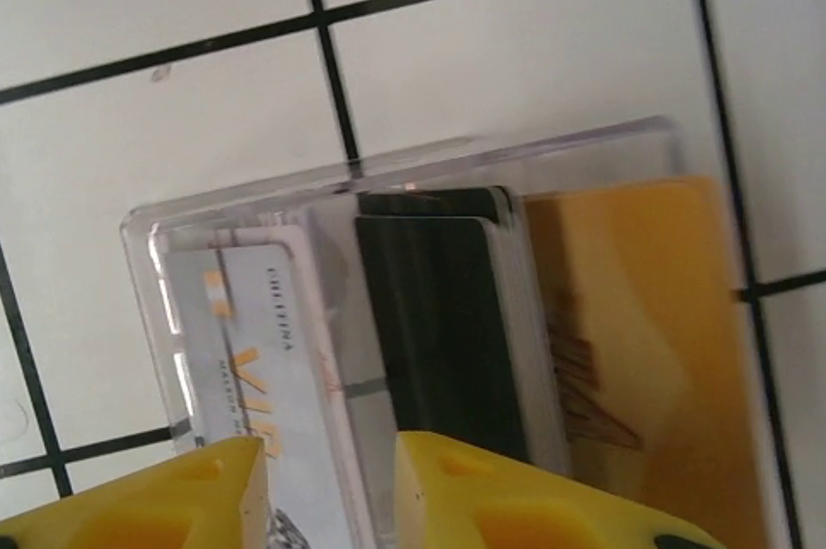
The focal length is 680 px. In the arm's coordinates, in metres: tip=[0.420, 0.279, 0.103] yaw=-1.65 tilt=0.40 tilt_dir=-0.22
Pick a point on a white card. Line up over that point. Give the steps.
White card: pixel (256, 353)
Spot straight below the gripper: (317, 381)
Error right in the image ≈ -0.012 m
Error up in the image ≈ 0.002 m
Image right, in the arm's axes = (cos(yaw), sin(yaw)) = (cos(-1.65), sin(-1.65)) = (-0.079, -0.997)
Image up, in the arm's axes = (-sin(yaw), cos(yaw)) = (0.997, -0.079)
Move = error right × image right + error up × image up = -0.012 × (-0.079, -0.997) + 0.002 × (0.997, -0.079) = (0.003, 0.012) m
New position = tip + move = (0.420, 0.279) + (0.003, 0.012) = (0.423, 0.291) m
Distance to move = √(0.003² + 0.012²) = 0.012 m
Lined up to begin with (within 0.02 m)? 0.012 < 0.02, so yes
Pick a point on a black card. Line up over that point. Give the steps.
Black card: pixel (446, 319)
Spot straight below the gripper: (317, 381)
Error right in the image ≈ 0.025 m
Error up in the image ≈ 0.013 m
Image right, in the arm's axes = (cos(yaw), sin(yaw)) = (cos(-1.65), sin(-1.65)) = (-0.079, -0.997)
Image up, in the arm's axes = (-sin(yaw), cos(yaw)) = (0.997, -0.079)
Move = error right × image right + error up × image up = 0.025 × (-0.079, -0.997) + 0.013 × (0.997, -0.079) = (0.011, -0.026) m
New position = tip + move = (0.420, 0.279) + (0.011, -0.026) = (0.431, 0.253) m
Distance to move = √(0.011² + (-0.026)²) = 0.028 m
Lined up to begin with (within 0.02 m)? 0.028 ≥ 0.02, so no
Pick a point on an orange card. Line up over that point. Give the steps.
Orange card: pixel (640, 336)
Spot straight below the gripper: (317, 381)
Error right in the image ≈ 0.060 m
Error up in the image ≈ 0.010 m
Image right, in the arm's axes = (cos(yaw), sin(yaw)) = (cos(-1.65), sin(-1.65)) = (-0.079, -0.997)
Image up, in the arm's axes = (-sin(yaw), cos(yaw)) = (0.997, -0.079)
Move = error right × image right + error up × image up = 0.060 × (-0.079, -0.997) + 0.010 × (0.997, -0.079) = (0.005, -0.061) m
New position = tip + move = (0.420, 0.279) + (0.005, -0.061) = (0.425, 0.218) m
Distance to move = √(0.005² + (-0.061)²) = 0.061 m
Lined up to begin with (within 0.02 m)? 0.061 ≥ 0.02, so no
